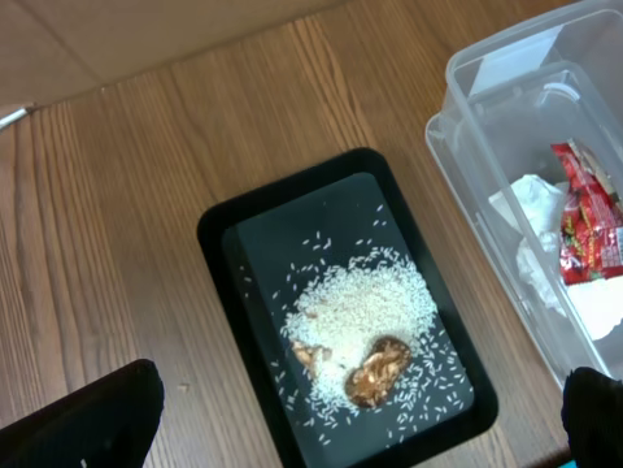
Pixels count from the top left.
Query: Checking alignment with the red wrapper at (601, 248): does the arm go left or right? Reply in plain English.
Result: The lateral correction needed for the red wrapper at (601, 248) is to the right.
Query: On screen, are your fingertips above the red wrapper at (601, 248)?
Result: No.
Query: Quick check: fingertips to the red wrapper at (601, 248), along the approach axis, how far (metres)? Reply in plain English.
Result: The axial distance from the jaws to the red wrapper at (601, 248) is 0.248 m.
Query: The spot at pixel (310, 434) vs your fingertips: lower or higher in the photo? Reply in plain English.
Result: The spot at pixel (310, 434) is lower in the photo.
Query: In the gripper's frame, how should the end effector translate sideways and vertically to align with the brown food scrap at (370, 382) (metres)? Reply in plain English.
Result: Aligning the claw with the brown food scrap at (370, 382) in the gripper's frame takes 0.005 m to the right and 0.214 m down.
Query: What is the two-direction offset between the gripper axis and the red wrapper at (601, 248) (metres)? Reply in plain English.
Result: The in-plane displacement from the gripper axis to the red wrapper at (601, 248) amounts to 0.203 m to the right and 0.096 m down.
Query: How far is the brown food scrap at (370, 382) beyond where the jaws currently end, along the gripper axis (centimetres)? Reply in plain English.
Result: Depth-wise, along the approach, the brown food scrap at (370, 382) lies in front of the fingers by 21.2 cm.
